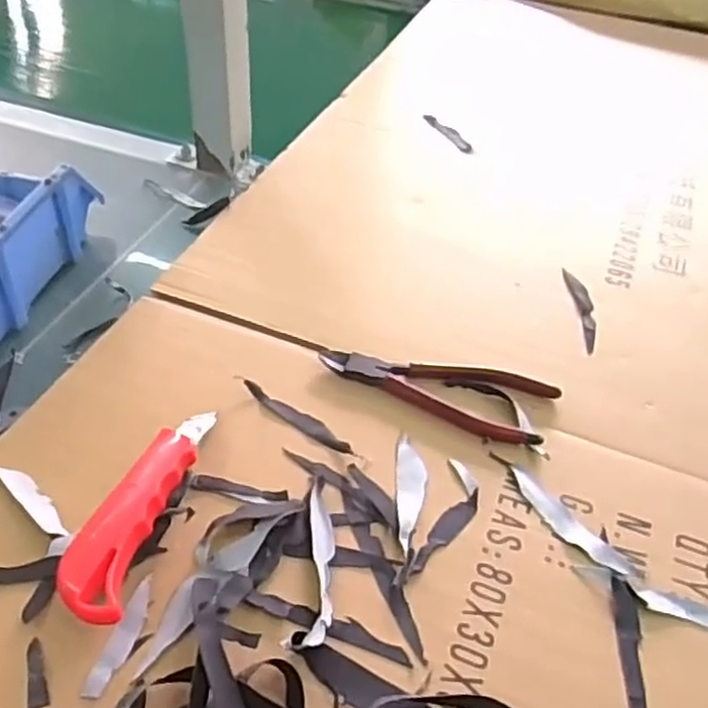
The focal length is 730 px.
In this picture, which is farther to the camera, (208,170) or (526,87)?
(526,87)

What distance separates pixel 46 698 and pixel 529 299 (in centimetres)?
43.3

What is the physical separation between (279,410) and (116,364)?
0.120m

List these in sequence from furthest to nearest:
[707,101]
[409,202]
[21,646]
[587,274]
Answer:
[707,101], [409,202], [587,274], [21,646]

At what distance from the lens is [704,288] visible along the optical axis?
0.607m

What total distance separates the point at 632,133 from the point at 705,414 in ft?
1.579

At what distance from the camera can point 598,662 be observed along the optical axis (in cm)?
37.0

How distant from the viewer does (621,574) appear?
0.405 metres

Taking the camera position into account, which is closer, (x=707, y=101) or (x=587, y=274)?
(x=587, y=274)

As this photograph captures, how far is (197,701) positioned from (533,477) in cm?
23.8

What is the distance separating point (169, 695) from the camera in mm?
336

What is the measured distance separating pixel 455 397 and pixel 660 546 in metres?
0.154

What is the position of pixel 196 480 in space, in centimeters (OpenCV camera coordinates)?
(-9.4, 7.5, 42.5)

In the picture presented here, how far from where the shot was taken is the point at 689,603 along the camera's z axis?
0.399 meters

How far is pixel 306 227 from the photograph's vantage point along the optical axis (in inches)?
24.87

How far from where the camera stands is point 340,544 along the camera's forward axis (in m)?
0.406

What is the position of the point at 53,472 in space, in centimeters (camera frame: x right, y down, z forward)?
(-17.9, 7.1, 42.4)

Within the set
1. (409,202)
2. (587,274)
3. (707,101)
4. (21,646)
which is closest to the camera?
(21,646)

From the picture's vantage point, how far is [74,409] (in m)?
0.461

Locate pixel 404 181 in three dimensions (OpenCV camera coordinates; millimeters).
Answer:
(48, -165, 711)

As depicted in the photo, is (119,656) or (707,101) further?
(707,101)

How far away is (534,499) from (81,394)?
11.66 inches

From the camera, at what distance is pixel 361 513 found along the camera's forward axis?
0.420m
